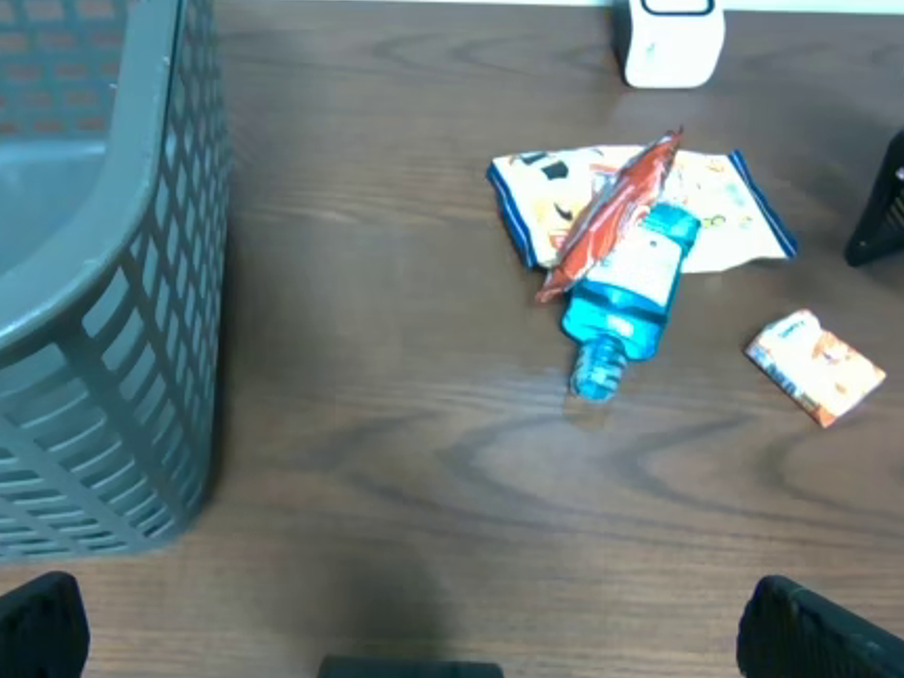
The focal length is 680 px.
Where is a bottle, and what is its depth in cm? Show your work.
Location: (615, 322)
Edge pixels: (578, 284), (667, 315)
Span in pixels = √((667 − 578)² + (315 − 284)²) = 94 px
Actual span ≈ 6.5 cm
Depth = focal length × actual span ÷ span in pixels = 680 × 6.5 ÷ 94 = 47.0 cm
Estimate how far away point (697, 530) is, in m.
0.43
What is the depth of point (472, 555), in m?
0.42
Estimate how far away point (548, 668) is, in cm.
38.4
